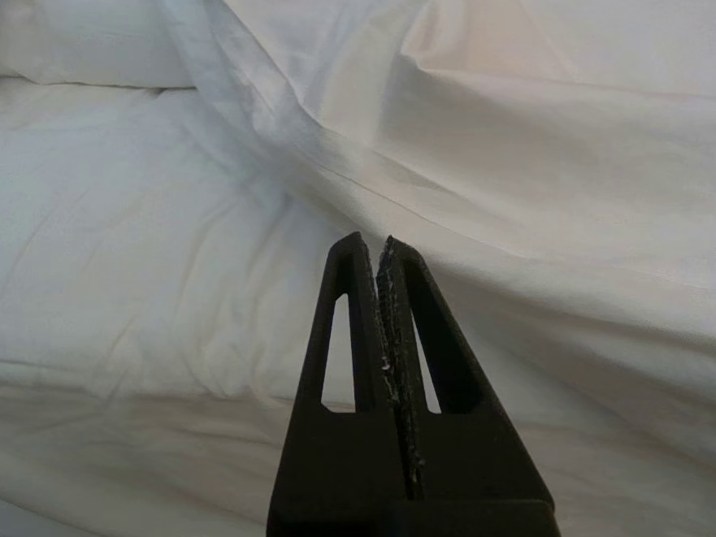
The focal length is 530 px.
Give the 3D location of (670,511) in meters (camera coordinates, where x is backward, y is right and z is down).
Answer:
(-0.277, 0.164, 0.128)

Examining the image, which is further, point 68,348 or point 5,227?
point 5,227

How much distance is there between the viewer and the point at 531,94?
0.607 feet

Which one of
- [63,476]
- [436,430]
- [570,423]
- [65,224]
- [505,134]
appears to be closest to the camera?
[436,430]

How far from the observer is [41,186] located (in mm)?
335

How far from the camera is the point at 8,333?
286mm

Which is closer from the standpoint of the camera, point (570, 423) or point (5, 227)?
point (570, 423)

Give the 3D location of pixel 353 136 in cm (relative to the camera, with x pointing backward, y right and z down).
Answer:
(-19.3, -0.2, -4.8)

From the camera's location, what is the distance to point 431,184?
19.9cm

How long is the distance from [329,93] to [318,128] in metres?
0.014

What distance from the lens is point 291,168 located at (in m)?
0.238

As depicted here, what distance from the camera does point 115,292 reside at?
289mm

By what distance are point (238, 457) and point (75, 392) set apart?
0.100 metres

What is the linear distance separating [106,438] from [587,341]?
278 mm

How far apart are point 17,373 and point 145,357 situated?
0.258 feet

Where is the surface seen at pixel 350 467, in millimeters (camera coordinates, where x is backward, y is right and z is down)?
(-73, -1, 28)

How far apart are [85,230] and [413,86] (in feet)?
0.750

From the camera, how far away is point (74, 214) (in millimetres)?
318

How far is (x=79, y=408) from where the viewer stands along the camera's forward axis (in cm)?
29.7

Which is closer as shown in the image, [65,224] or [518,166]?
[518,166]

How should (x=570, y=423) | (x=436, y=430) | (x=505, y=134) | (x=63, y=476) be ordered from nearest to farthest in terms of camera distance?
(x=436, y=430), (x=505, y=134), (x=570, y=423), (x=63, y=476)

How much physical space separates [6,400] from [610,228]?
0.336 meters

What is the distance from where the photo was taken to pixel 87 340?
11.08 inches
